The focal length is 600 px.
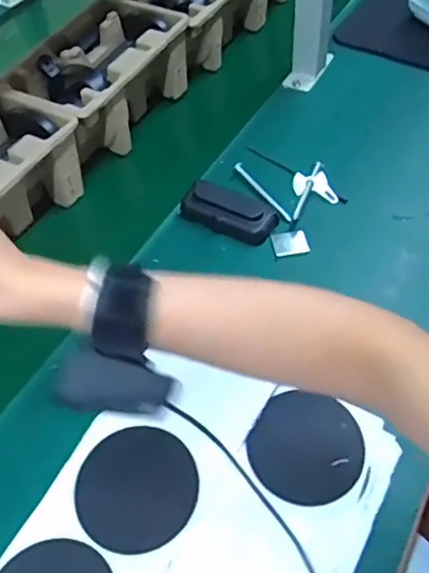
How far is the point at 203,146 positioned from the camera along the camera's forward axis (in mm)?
854

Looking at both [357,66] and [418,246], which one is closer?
[418,246]

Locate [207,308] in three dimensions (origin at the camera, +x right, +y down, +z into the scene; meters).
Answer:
(-0.004, 0.013, 0.364)

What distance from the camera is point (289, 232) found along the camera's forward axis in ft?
2.14

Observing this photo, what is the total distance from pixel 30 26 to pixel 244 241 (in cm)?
70.0

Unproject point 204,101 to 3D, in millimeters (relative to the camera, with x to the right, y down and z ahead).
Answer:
(-14, -275, 876)

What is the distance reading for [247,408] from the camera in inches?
19.80

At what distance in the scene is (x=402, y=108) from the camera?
30.28 inches

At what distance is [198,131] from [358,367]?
58.0 cm

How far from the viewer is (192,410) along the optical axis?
1.601ft

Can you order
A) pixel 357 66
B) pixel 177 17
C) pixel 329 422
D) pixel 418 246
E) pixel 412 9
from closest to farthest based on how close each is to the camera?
pixel 329 422 → pixel 418 246 → pixel 177 17 → pixel 357 66 → pixel 412 9

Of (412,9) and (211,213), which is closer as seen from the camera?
(211,213)

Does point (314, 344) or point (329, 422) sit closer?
point (314, 344)

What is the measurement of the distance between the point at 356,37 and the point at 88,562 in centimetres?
93.6

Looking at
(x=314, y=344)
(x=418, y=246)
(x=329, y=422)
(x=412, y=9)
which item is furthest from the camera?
(x=412, y=9)

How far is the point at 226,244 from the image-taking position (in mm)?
661

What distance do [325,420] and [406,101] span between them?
1.548 feet

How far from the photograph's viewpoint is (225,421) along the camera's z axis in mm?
496

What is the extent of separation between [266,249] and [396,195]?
16.7cm

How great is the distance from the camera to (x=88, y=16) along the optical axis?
765mm

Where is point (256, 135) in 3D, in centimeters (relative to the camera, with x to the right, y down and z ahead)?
(5.4, -19.4, 76.0)

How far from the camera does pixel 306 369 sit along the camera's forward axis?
372mm

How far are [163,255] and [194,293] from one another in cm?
31.2
